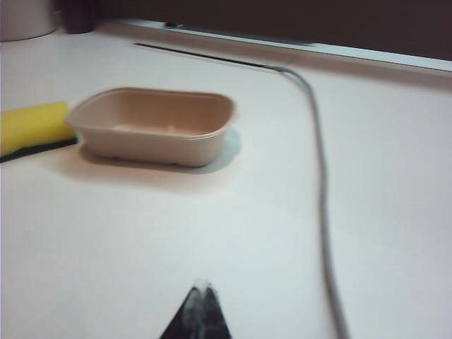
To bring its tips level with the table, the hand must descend 124 millimeters.
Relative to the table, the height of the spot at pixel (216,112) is 31 millimeters.
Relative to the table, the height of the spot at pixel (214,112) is 30 millimeters.
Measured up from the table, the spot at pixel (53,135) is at 17 millimeters.
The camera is 211 millimeters above the table.
